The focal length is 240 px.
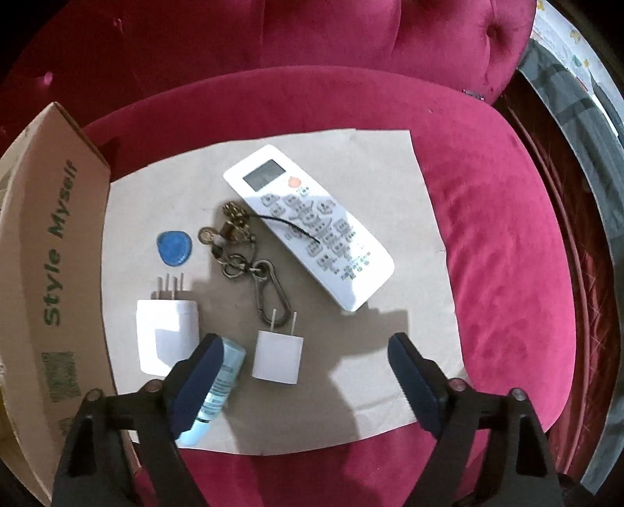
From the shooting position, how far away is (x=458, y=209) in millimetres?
191

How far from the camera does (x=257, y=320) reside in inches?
6.25

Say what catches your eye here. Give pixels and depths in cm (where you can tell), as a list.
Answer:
- open brown cardboard box [47,254]
- crimson velvet tufted seat [488,234]: 19.1 cm
- flat beige cardboard sheet [390,164]: 18.6 cm

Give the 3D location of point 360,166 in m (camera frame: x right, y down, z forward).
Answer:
(0.043, -0.085, 0.183)

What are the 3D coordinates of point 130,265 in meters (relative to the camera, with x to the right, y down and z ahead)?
(-0.146, -0.003, 0.160)

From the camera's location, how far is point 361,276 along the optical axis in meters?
0.148

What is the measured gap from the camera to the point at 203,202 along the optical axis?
6.80 inches

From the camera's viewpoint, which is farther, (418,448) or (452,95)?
(452,95)

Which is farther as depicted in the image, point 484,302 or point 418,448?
point 484,302

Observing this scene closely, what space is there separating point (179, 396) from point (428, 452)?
0.203 metres

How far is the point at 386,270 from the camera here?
0.150 meters

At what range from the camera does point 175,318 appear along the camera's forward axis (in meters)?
0.133

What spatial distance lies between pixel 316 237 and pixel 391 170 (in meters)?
0.099

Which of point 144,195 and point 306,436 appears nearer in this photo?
point 306,436

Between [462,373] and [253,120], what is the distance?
0.971 ft

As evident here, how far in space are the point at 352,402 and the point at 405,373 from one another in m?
0.078

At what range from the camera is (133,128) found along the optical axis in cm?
19.4

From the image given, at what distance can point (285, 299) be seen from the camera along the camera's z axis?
0.162 meters
